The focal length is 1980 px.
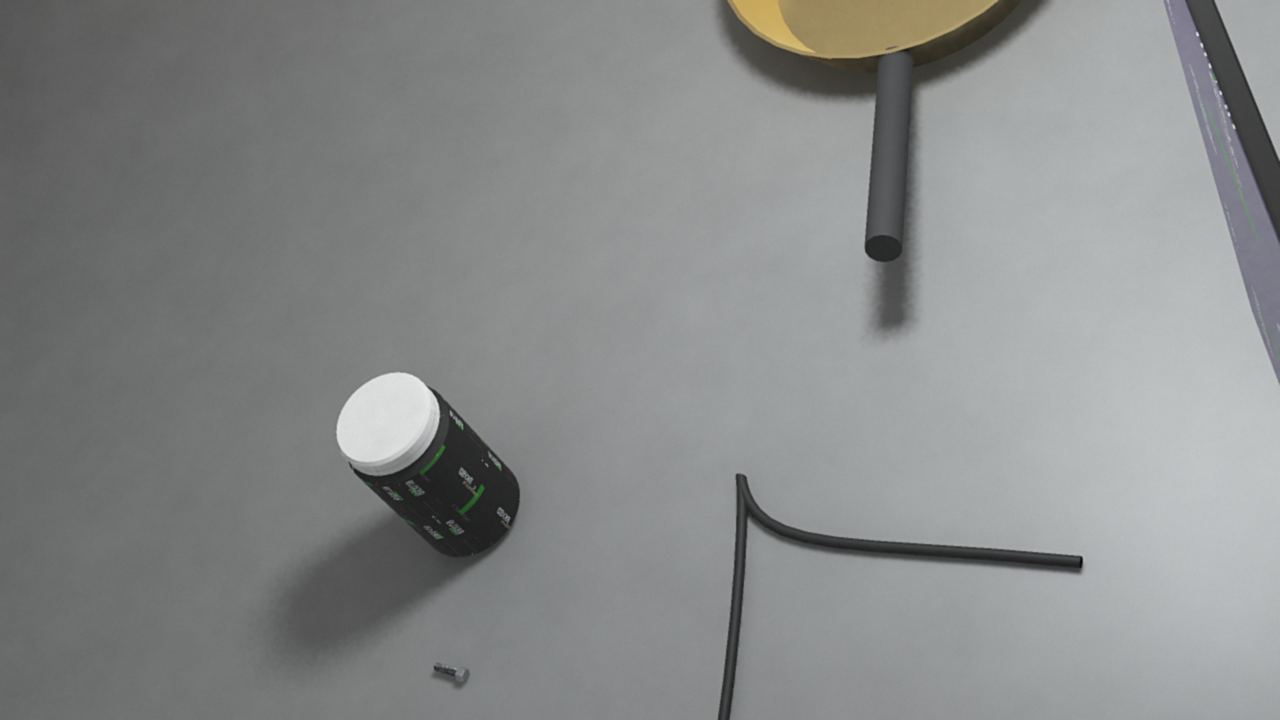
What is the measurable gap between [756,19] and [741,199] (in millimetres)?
128

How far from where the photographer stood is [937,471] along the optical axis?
1.126m

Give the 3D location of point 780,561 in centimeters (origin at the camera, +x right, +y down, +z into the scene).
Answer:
(8.1, 11.5, 113.6)

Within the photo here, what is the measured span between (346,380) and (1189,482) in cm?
57.2

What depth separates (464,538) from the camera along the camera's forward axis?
1202 mm

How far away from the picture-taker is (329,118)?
4.905 feet

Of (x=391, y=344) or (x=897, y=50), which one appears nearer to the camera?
(x=897, y=50)

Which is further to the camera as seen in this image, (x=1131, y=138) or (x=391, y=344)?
(x=391, y=344)

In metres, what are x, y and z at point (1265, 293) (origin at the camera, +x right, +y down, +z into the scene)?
(0.248, -0.026, 0.786)

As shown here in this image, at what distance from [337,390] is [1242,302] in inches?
23.38

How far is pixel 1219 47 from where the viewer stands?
63.6 cm

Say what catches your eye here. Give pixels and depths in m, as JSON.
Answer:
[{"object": "bolt", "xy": [452, 671], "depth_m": 1.179}]

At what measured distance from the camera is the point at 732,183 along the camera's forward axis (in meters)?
1.301

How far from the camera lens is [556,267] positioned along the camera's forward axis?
1.324 metres

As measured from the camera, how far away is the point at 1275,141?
45.36 inches

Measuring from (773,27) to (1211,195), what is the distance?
329mm

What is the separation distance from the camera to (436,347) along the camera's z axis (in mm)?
1329

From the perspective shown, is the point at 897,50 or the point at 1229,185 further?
the point at 897,50
